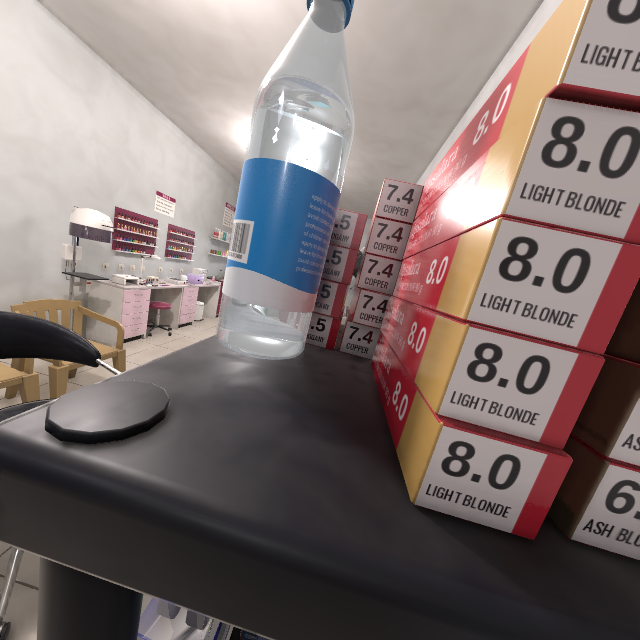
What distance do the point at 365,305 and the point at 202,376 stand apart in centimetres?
15.6

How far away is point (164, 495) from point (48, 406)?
0.189 ft

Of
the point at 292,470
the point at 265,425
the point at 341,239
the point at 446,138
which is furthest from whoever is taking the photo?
the point at 446,138

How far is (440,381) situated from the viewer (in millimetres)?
88

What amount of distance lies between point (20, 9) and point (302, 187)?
12.788 ft

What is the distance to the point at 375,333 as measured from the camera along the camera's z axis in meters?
0.246

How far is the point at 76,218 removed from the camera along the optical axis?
7.808ft

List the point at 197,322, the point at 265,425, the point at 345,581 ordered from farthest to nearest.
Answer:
the point at 197,322
the point at 265,425
the point at 345,581

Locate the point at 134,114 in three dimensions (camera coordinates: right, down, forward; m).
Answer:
(-2.338, -2.590, 3.092)

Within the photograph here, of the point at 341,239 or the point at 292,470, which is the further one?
the point at 341,239

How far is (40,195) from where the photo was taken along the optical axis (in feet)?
7.897

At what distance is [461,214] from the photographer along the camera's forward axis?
108 millimetres

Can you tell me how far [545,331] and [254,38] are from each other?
2943 mm

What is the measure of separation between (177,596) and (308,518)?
44mm

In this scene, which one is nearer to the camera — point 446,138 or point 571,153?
point 571,153

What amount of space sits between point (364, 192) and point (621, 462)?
16.906 ft

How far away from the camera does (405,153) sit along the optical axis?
298.9cm

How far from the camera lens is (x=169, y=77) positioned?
2.648m

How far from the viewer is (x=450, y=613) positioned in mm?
64

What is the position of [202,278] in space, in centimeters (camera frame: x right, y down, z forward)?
(-226.5, -80.0, 472.9)

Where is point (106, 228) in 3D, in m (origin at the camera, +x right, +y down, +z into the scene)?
(-2.199, -0.943, 2.527)

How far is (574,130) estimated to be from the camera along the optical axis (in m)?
0.070

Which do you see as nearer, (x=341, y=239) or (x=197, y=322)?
(x=341, y=239)
